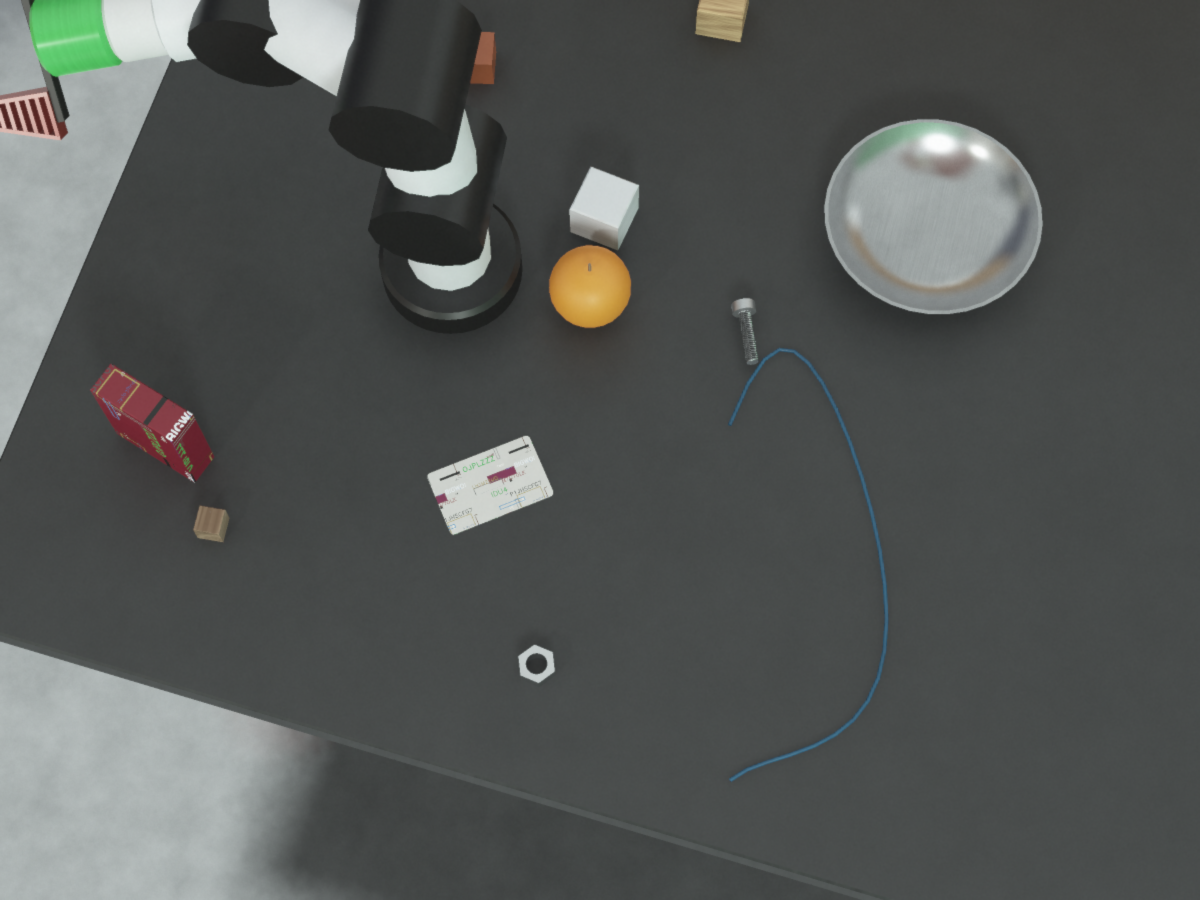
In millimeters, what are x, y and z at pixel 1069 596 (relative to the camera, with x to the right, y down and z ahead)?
(358, 112, 1602)

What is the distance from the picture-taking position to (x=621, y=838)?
2253mm

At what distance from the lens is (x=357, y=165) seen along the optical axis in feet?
5.694

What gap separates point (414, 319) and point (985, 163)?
0.481 m

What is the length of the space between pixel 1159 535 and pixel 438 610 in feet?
1.828

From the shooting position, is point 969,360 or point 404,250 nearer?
point 404,250

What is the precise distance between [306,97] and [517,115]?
0.583 feet

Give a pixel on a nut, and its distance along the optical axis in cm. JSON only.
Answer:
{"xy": [531, 655], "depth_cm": 157.7}

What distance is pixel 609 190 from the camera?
167.9cm

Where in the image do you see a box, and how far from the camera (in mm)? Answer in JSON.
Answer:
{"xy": [152, 422], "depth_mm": 1557}

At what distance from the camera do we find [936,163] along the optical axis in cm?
172.3

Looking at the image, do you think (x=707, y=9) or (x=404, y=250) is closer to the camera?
(x=404, y=250)

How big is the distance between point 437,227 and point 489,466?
0.214m

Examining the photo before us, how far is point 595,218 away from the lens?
5.482 feet

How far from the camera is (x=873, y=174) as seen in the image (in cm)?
171.6

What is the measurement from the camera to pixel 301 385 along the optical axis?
166.7 centimetres

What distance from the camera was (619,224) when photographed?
5.476ft

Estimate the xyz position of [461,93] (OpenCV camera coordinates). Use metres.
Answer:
(-0.093, -0.239, 1.407)
